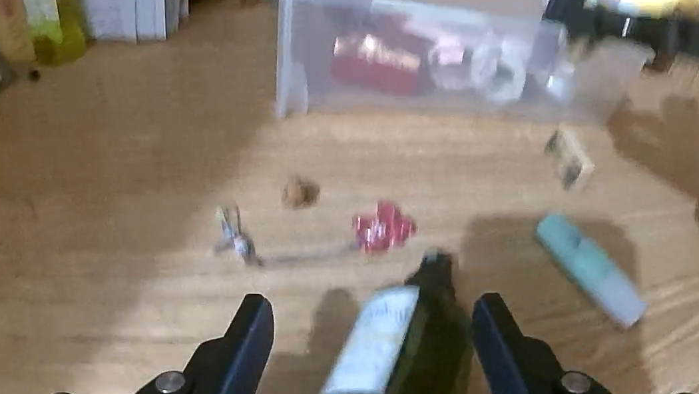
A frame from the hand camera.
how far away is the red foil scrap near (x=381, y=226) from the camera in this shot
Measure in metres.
0.191 metres
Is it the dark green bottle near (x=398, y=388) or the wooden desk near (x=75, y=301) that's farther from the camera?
the wooden desk
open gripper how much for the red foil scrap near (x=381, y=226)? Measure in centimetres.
2.0 centimetres
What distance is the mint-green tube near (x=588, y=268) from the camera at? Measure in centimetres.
17.8 centimetres
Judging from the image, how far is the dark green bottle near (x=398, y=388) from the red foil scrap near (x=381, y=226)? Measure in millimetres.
102 millimetres
